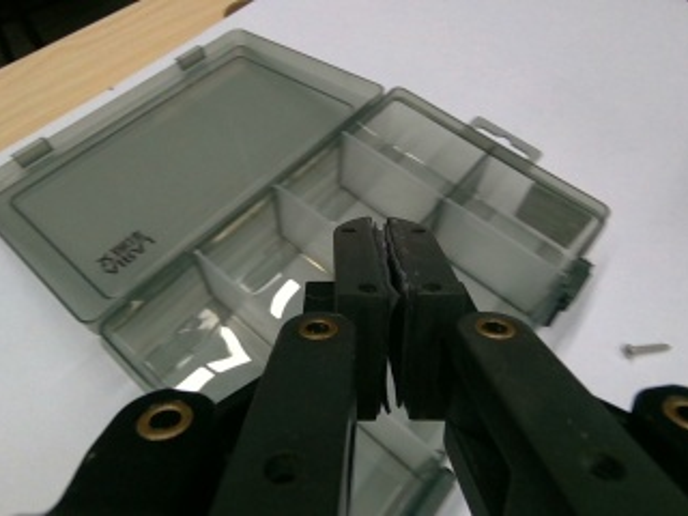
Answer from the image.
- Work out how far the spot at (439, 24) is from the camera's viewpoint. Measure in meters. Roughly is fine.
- 0.36 m
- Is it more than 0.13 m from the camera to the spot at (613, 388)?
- yes
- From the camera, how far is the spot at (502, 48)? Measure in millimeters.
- 353 mm
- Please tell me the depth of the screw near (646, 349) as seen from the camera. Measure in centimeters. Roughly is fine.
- 23 cm
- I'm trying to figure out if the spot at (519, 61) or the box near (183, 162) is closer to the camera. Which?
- the box near (183, 162)
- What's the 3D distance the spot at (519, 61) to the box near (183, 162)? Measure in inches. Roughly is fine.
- 10 in
